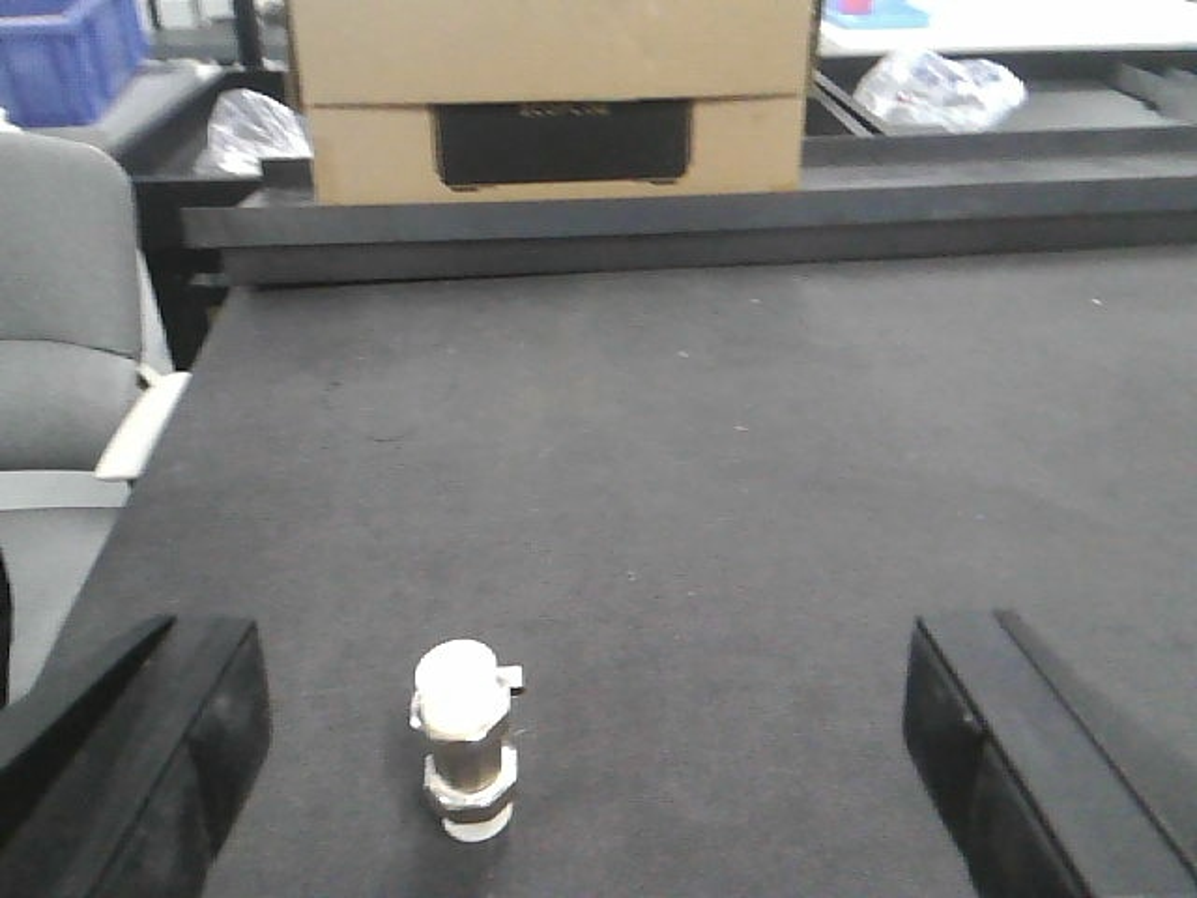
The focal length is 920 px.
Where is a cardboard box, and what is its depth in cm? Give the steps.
Location: (442, 101)
Edges: (305, 101), (803, 101)
Span in the image = 803 - 305 = 498 px
True span ~ 45.3 cm
Depth = focal length * true span / span in the image = 920 * 45.3 / 498 = 83.7 cm
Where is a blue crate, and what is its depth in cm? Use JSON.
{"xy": [68, 51], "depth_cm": 131.4}
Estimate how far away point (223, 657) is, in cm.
10.1
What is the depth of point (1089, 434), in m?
0.674
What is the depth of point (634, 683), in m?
0.483
